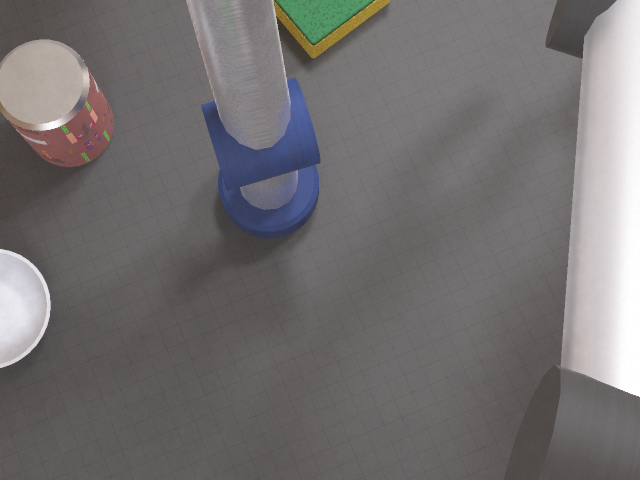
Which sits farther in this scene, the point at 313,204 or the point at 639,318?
the point at 313,204

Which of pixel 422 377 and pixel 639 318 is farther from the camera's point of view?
pixel 422 377

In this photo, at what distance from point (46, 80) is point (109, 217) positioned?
14.1cm

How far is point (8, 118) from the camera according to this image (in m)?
0.82

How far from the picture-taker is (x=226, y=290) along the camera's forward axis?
0.90 metres

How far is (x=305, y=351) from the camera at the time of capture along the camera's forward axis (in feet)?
2.92

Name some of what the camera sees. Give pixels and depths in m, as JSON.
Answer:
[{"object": "can", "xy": [55, 103], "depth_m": 0.816}]

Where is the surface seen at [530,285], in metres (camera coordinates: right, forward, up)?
(0.177, 0.901, -0.038)

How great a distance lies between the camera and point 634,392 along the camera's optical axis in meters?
0.43

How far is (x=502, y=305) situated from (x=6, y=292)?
0.41 meters

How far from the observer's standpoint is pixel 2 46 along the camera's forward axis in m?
0.94

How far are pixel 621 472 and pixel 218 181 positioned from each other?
1.772ft

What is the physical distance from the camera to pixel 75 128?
0.84 m

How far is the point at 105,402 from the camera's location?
2.884 ft

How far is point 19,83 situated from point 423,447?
430 millimetres

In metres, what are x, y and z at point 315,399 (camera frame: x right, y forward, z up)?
(-0.004, 0.881, -0.131)

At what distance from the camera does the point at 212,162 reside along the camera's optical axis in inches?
36.28
